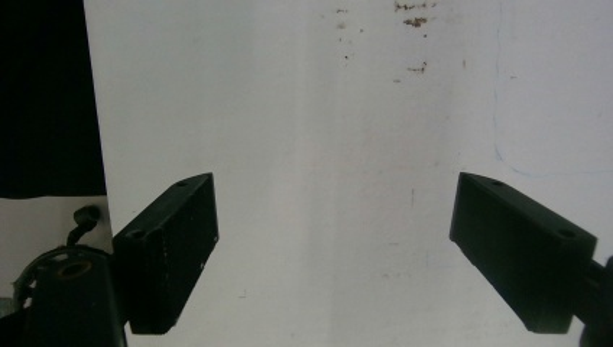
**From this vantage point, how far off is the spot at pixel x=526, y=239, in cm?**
7 cm

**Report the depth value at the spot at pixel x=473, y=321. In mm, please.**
260 mm

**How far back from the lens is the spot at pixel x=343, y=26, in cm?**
23 cm

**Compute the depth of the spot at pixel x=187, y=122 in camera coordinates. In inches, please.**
9 in

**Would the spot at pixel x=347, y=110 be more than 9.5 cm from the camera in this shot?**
yes

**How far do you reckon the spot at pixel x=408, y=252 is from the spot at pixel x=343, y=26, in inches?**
7 in

